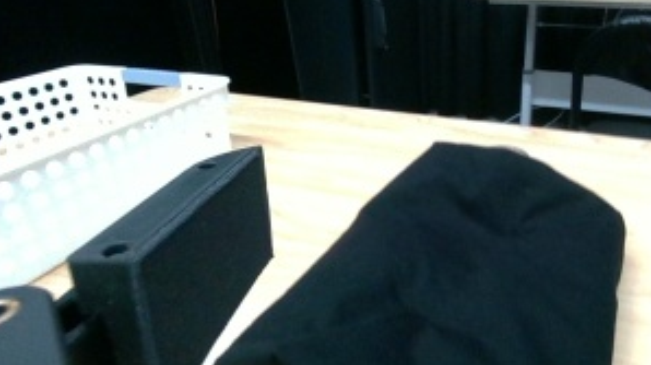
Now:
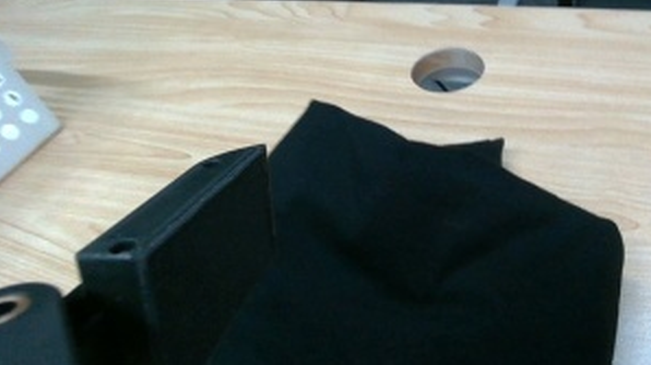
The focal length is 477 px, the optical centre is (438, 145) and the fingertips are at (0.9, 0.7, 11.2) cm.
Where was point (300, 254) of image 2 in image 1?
[438, 206]
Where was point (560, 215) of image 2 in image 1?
[588, 197]
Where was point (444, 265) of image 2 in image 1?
[524, 215]
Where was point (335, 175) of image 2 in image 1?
[460, 169]
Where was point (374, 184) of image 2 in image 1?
[484, 171]
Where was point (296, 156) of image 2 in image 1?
[433, 160]
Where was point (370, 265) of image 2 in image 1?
[479, 214]
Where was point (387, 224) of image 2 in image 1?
[492, 192]
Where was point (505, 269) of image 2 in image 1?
[559, 218]
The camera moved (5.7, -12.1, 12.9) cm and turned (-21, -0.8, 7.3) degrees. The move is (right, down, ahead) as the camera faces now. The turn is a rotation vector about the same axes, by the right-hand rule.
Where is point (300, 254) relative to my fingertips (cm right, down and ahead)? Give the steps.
In image 1: (438, 206)
Lens distortion: small
Without the rotation = (438, 206) rotated by (21, 0.8, -7.3) degrees = (441, 28)
Parallax in y = 28 - 254 = -226 px
Pixels from centre = 28 - 145 = -117 px
Depth = (focal length * move down - pixels from centre * move ahead) / parallax = (477 * (-12.1) - (-117) * 12.9) / (-226) = (-5771.7 - (-1509.3)) / (-226) = -4262.4 / (-226) = 18.9 cm
Right of the camera = (x - centre x) * depth / focal length = (300 - 438) * 18.9 / 477 = -5.5 cm
Down from the camera = (y - centre y) * depth / focal length = (254 - 145) * 18.9 / 477 = 4.3 cm
From the fingertips = (right, down, depth) - fingertips = (-5.5, 4.3, 18.9) - (0.9, 0.7, 11.2) = (-6.4, 3.6, 7.7) cm
Is that point where the fingertips would close? no
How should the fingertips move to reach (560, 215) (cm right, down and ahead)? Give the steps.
In image 1: (588, 197)
Lens distortion: small
Without the rotation = (588, 197) rotated by (21, 0.8, -7.3) degrees = (595, -2)
Parallax in y = -2 - 215 = -217 px
Pixels from centre = -2 - 145 = -147 px
Depth = (focal length * move down - pixels from centre * move ahead) / parallax = (477 * (-12.1) - (-147) * 12.9) / (-217) = (-5771.7 - (-1896.3)) / (-217) = -3875.4 / (-217) = 17.9 cm
Right of the camera = (x - centre x) * depth / focal length = (560 - 438) * 17.9 / 477 = 4.6 cm
Down from the camera = (y - centre y) * depth / focal length = (215 - 145) * 17.9 / 477 = 2.6 cm
From the fingertips = (right, down, depth) - fingertips = (4.6, 2.6, 17.9) - (0.9, 0.7, 11.2) = (3.7, 1.9, 6.7) cm
Is that point where the fingertips would close? no
